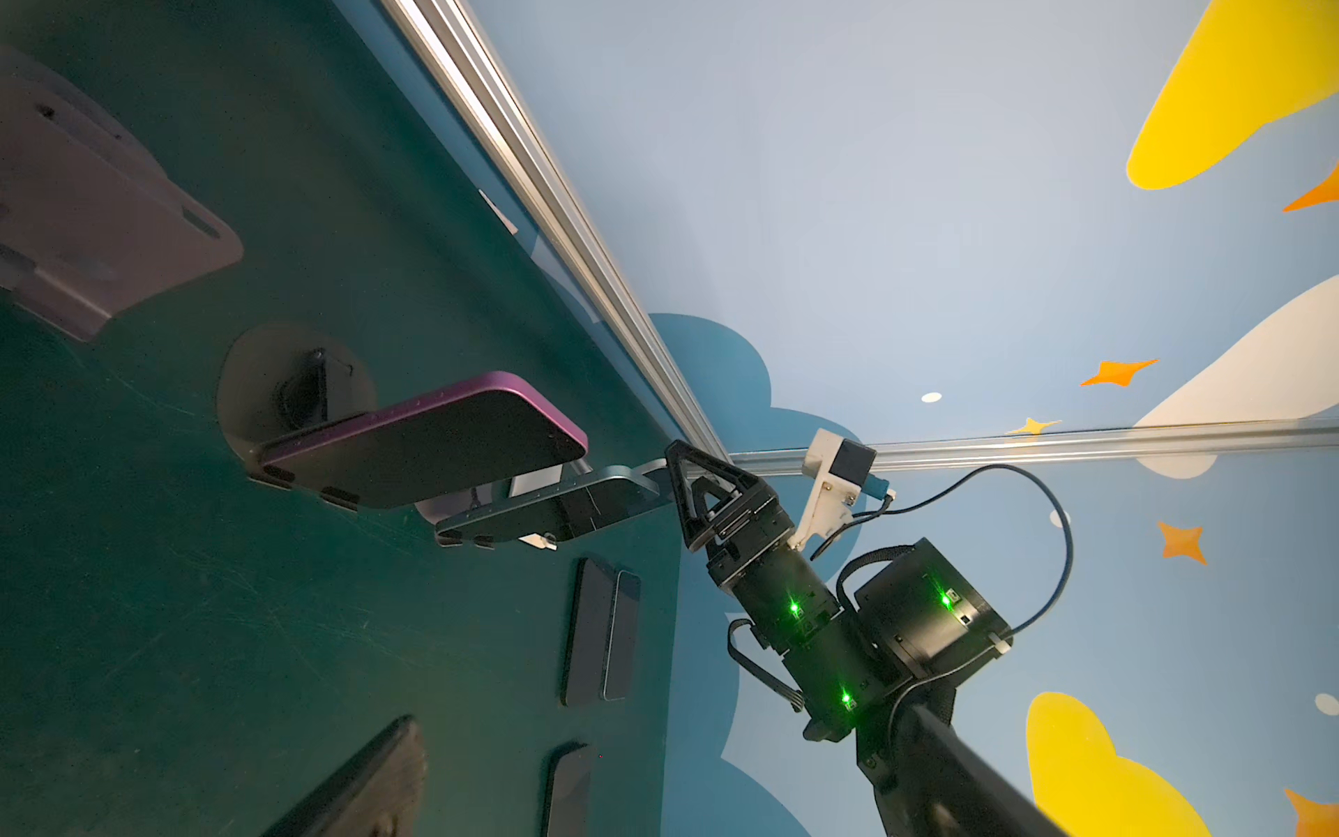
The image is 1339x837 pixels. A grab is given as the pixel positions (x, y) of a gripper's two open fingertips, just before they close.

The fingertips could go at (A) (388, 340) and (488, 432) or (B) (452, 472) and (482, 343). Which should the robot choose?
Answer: B

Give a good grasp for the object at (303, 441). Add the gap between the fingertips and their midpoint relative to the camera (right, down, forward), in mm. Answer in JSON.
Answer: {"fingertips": [[421, 388], [554, 472]], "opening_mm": 89, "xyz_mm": [-73, -11, 212]}

